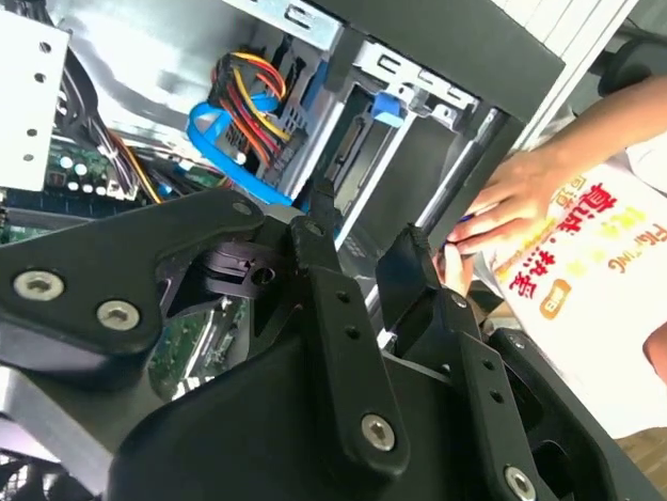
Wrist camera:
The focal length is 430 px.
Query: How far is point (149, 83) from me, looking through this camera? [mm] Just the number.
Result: 301
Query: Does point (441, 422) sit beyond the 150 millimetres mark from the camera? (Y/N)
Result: N
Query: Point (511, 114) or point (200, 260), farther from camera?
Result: point (511, 114)
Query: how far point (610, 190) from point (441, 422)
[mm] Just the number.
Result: 766
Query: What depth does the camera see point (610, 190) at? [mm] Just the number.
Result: 694
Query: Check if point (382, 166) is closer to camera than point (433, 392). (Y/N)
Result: N
